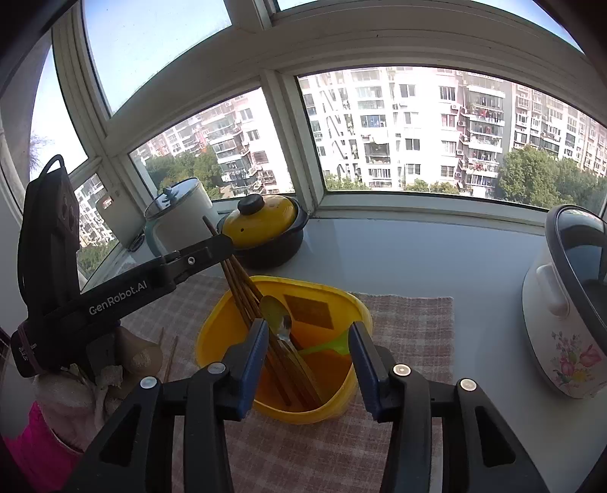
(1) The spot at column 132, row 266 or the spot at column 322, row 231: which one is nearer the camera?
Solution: The spot at column 322, row 231.
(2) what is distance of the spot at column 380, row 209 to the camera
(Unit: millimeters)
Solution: 483 mm.
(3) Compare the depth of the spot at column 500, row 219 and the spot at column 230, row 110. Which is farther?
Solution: The spot at column 230, row 110.
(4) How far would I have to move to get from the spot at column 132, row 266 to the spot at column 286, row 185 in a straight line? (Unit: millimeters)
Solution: 564 mm.
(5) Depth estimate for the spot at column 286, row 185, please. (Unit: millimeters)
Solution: 562 mm.
